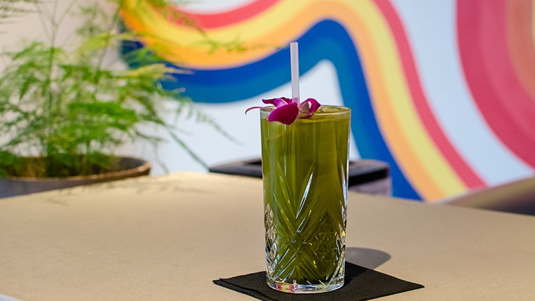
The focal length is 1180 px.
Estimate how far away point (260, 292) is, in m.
0.96
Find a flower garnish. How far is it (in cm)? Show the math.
Position in the image: (289, 109)
Opposite edges: (245, 111), (319, 107)
Size in the image = sqrt((319 - 245)^2 + (111 - 107)^2) = 74 px
Real size: about 6.0 cm
Distance = focal length * real size / size in the image = 1180 * 6.0 / 74 = 95.7 cm
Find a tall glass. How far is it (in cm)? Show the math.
Position in the image: (306, 200)
Opposite edges: (303, 292), (308, 117)
Size in the image = sqrt((308 - 303)^2 + (292 - 117)^2) = 175 px
Real size: about 14.6 cm
Distance = focal length * real size / size in the image = 1180 * 14.6 / 175 = 98.4 cm
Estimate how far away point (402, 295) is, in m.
0.96
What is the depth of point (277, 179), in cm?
98.8
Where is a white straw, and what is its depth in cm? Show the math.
Position in the image: (294, 72)
Opposite edges: (293, 41), (296, 103)
Size in the image = sqrt((296 - 293)^2 + (103 - 41)^2) = 62 px
Real size: about 5.2 cm
Distance = focal length * real size / size in the image = 1180 * 5.2 / 62 = 99.0 cm
